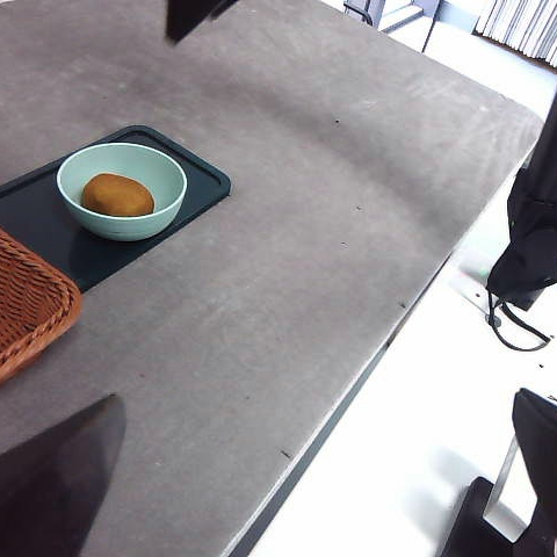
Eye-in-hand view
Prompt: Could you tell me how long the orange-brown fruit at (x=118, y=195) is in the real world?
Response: About 6.7 cm

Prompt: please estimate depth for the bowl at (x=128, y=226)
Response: About 50.7 cm

